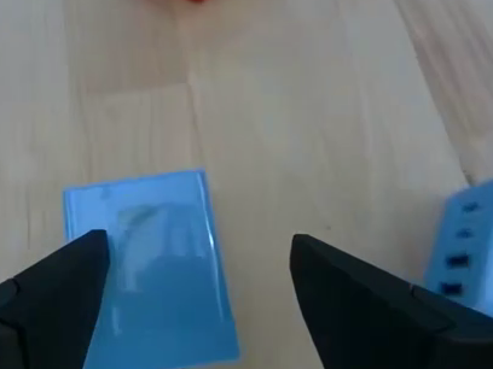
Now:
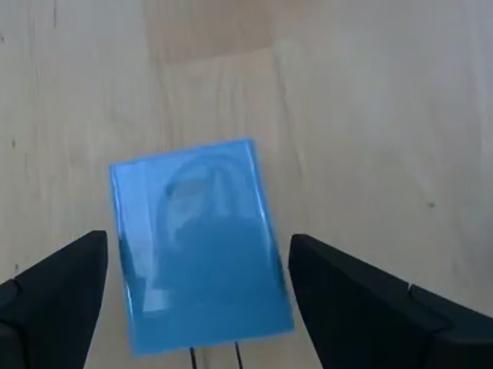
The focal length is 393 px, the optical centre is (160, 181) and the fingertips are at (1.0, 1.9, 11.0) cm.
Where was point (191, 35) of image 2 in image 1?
[110, 69]
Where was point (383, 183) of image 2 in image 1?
[286, 208]
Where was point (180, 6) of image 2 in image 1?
[101, 41]
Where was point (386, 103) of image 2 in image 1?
[287, 135]
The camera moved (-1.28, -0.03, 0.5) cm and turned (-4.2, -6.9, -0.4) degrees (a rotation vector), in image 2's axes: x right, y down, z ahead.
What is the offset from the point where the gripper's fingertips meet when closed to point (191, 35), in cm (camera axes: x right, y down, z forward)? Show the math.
Match in image 1: (110, 69)
Lens distortion: small
Corrected for the turn = (110, 69) rotated by (4.2, 6.9, 0.4) degrees = (158, 38)
Disparity in x = 158 - 191 = -33 px
Pixels from centre = 158 - 160 = -2 px
Depth = (focal length · move right - pixels from centre · move ahead) / disparity = (393 · (-1.28) - (-2) · 0.5) / (-33) = (-503.04 - (-1)) / (-33) = -502.04 / (-33) = 15.2 cm
Right of the camera = (x - centre x) · depth / focal length = (191 - 160) · 15.2 / 393 = 1.2 cm
Down from the camera = (y - centre y) · depth / focal length = (35 - 181) · 15.2 / 393 = -5.6 cm
From the fingertips = (right, down, depth) - fingertips = (1.2, -5.6, 15.2) - (1.0, 1.9, 11.0) = (0.2, -7.5, 4.2) cm
If I closed now, would that point be between the fingertips? no
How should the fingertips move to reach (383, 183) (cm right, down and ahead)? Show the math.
Match in image 1: (286, 208)
Lens distortion: small
Corrected for the turn = (286, 208) rotated by (4.2, 6.9, 0.4) degrees = (340, 181)
Disparity in x = 340 - 383 = -43 px
Pixels from centre = 340 - 160 = 180 px
Depth = (focal length · move right - pixels from centre · move ahead) / disparity = (393 · (-1.28) - 180 · 0.5) / (-43) = (-503.04 - 90) / (-43) = -593.04 / (-43) = 13.8 cm
Right of the camera = (x - centre x) · depth / focal length = (383 - 160) · 13.8 / 393 = 7.8 cm
Down from the camera = (y - centre y) · depth / focal length = (183 - 181) · 13.8 / 393 = 0.1 cm
From the fingertips = (right, down, depth) - fingertips = (7.8, 0.1, 13.8) - (1.0, 1.9, 11.0) = (6.8, -1.8, 2.8) cm
If I closed now, would that point be between the fingertips? no
